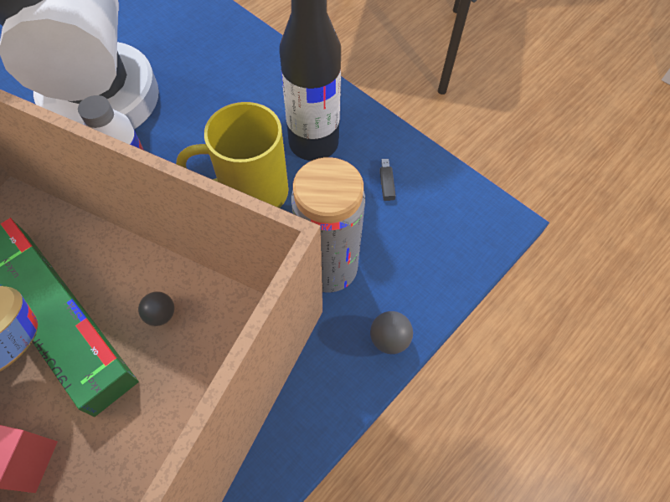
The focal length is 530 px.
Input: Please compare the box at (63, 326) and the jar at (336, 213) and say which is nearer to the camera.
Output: Out of the box at (63, 326) and the jar at (336, 213), closest to the camera is the jar.
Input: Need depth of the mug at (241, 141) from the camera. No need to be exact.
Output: Along the camera's viewing axis, the mug at (241, 141) is 23 inches out.
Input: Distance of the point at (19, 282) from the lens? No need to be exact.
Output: The camera depth at the point at (19, 282) is 20 inches.
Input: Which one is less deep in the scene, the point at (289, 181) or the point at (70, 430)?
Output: Of the point at (289, 181) and the point at (70, 430), the shallower in depth is the point at (70, 430).
